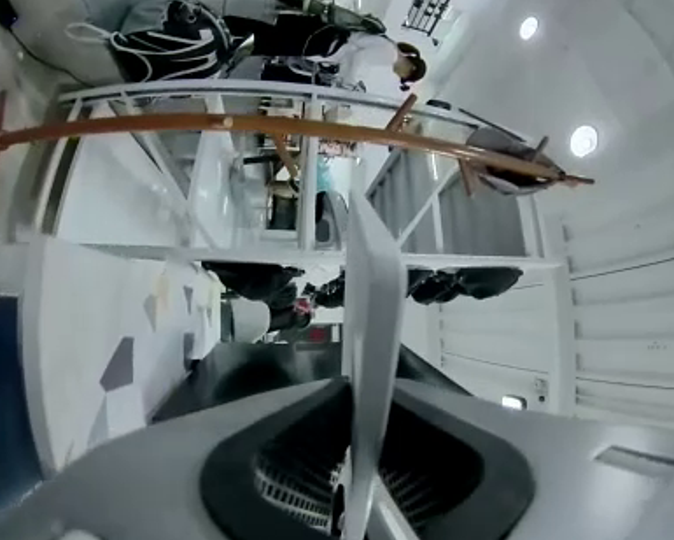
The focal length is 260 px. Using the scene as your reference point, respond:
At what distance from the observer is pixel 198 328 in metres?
0.565

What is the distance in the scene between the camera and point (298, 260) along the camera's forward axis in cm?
70.3

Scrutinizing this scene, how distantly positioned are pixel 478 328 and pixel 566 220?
1.527 m

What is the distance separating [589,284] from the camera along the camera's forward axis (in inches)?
56.21

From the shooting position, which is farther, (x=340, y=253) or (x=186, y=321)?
(x=340, y=253)

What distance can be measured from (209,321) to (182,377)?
0.203m

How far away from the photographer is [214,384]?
423 millimetres

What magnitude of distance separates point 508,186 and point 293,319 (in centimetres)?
219.3

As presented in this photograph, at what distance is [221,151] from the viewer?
3.155 ft

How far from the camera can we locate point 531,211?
0.919 m

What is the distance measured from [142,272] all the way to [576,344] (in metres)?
2.436

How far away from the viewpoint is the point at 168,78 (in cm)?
71.1

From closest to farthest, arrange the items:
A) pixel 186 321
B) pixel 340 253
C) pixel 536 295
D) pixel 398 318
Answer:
pixel 398 318, pixel 186 321, pixel 340 253, pixel 536 295

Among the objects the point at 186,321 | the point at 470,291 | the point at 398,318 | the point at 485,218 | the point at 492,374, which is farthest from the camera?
the point at 492,374

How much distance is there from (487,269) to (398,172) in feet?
2.087

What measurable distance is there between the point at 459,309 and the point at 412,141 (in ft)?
10.025

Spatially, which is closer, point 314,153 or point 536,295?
point 314,153

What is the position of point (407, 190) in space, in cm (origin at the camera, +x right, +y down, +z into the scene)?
(31.4, -36.0, 112.7)

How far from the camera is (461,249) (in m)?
1.409

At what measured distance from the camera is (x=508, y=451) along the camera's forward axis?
52 millimetres

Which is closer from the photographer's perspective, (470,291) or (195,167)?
(195,167)

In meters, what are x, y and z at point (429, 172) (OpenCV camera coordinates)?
(0.349, -0.368, 0.918)

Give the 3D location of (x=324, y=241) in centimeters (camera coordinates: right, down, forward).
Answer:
(-6.4, -14.8, 133.9)
